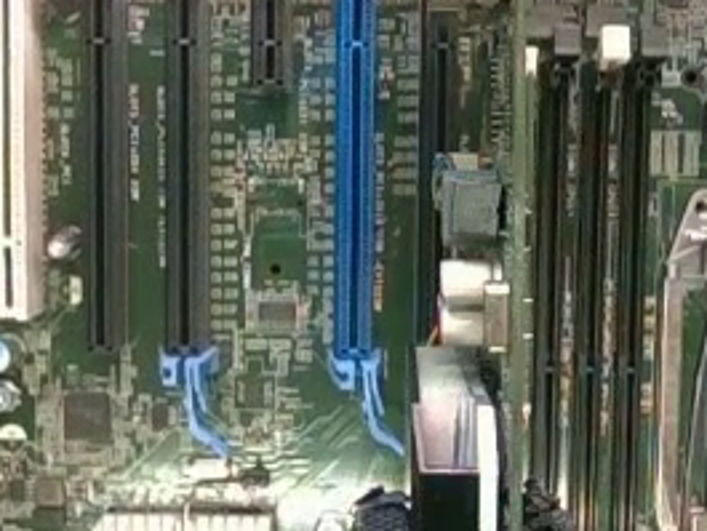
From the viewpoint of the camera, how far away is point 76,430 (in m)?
0.270

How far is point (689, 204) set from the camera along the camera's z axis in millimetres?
257

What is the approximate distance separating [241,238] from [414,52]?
63 millimetres

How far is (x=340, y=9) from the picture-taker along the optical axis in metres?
0.249

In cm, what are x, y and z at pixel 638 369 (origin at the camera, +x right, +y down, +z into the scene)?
(7.1, 2.6, 26.1)

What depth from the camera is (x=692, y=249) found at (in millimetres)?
258

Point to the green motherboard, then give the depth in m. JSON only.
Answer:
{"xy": [220, 356], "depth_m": 0.266}

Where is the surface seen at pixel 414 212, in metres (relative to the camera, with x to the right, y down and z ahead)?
(0.015, -0.013, 0.259)

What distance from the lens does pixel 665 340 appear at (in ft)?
0.857

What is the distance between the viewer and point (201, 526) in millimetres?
269

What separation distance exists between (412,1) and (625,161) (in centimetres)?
6.5

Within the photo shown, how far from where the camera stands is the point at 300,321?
0.870ft

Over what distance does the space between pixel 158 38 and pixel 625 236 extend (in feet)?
0.409

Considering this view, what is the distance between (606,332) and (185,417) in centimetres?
10.8

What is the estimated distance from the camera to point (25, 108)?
9.82 inches

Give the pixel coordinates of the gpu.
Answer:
[454, 529]
